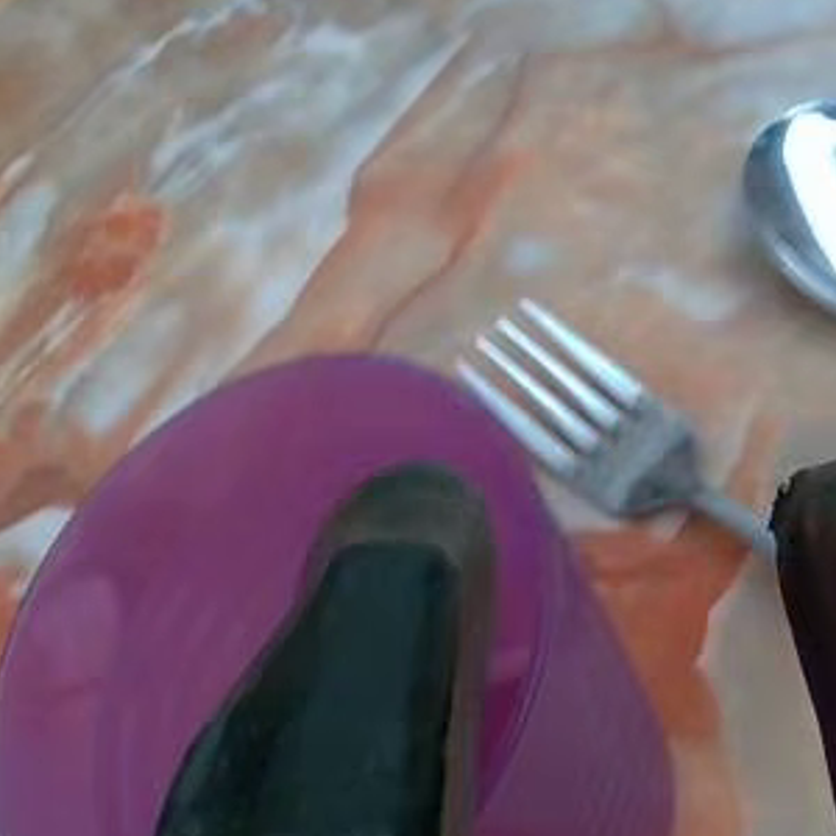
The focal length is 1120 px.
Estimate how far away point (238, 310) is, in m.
0.297
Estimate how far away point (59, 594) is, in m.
0.145
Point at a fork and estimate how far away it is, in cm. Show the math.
Position in the image: (586, 419)
Edge pixels: (582, 495), (661, 401)
Size in pixels = sqrt((661 - 582)^2 + (495 - 401)^2) = 123 px
Actual size: about 2.5 cm
Distance = focal length * actual size / size in pixels = 1120 * 2.5 / 123 = 22.8 cm
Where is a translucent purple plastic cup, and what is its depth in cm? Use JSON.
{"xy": [165, 586], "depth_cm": 14.4}
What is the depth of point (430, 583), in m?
0.076
